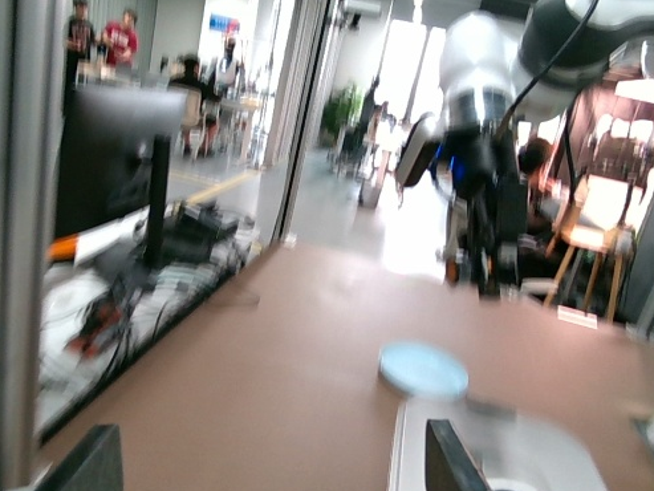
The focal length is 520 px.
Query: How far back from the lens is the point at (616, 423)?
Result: Around 1028 millimetres
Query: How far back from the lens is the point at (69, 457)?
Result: Around 127 millimetres
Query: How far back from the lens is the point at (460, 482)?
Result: Around 117 millimetres
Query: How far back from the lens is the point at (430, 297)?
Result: Around 1493 millimetres
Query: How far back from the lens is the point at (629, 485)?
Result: Around 849 millimetres
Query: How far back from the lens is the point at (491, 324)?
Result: Around 1390 millimetres
